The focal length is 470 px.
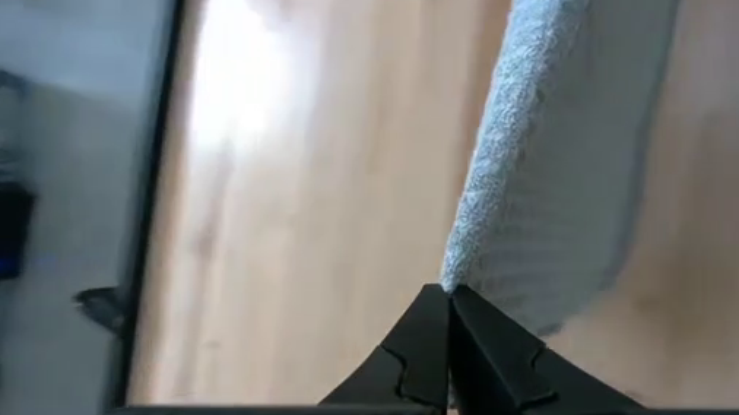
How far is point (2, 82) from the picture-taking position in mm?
3120

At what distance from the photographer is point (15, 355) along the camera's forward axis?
113.54 inches

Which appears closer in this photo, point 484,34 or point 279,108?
point 484,34

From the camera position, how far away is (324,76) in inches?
15.37

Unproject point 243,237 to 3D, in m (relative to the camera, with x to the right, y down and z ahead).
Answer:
(-0.111, 0.027, 0.428)

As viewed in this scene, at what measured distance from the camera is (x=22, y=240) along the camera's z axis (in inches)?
115.02

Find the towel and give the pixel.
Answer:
(558, 154)

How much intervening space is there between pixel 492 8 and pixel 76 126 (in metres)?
2.830

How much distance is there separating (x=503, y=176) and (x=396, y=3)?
28.8 cm

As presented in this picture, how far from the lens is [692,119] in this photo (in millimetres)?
242

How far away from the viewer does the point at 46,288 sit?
2.720m

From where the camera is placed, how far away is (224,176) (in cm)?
45.0

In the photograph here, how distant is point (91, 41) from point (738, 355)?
9.902 ft

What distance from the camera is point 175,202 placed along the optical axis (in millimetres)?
485

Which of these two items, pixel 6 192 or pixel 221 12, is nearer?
pixel 221 12

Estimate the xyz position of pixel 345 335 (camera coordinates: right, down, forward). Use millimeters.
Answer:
(-18, 98, 359)

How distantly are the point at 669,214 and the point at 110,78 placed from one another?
8.943 ft
